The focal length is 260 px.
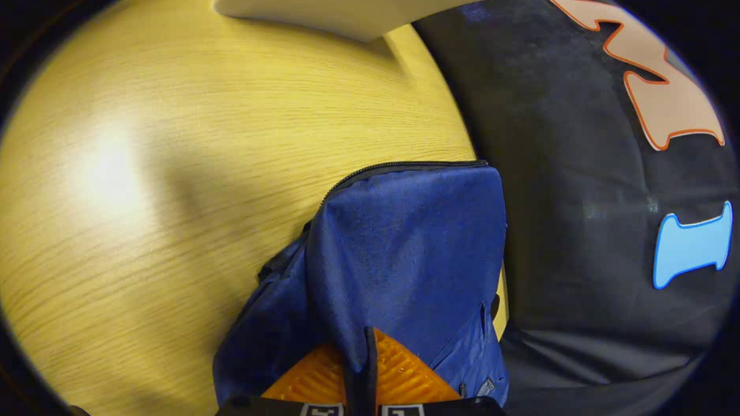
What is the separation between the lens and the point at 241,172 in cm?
13.4

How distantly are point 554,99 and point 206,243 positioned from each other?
0.498 m

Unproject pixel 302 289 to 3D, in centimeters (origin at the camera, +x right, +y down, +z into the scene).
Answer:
(-3.3, 4.4, 11.4)

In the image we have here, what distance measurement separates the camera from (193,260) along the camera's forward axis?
0.331ft

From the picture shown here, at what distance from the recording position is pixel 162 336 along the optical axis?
75 mm

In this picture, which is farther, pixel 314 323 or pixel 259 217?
pixel 259 217

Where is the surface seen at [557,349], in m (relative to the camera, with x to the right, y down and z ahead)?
(0.449, 0.361, 0.384)

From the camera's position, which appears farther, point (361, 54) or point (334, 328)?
point (361, 54)

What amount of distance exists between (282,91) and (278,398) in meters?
0.213

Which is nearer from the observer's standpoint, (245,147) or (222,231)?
(222,231)

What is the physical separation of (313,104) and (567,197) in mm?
424

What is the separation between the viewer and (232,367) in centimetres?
8.7

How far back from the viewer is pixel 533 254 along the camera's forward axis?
1.379ft

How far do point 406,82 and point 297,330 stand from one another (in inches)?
13.48

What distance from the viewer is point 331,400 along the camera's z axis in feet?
0.216

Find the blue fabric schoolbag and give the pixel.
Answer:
[406,256]

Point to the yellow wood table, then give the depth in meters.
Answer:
(176, 177), 0.103 meters

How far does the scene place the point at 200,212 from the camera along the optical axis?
11.0cm

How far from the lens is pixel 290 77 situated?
0.582 feet
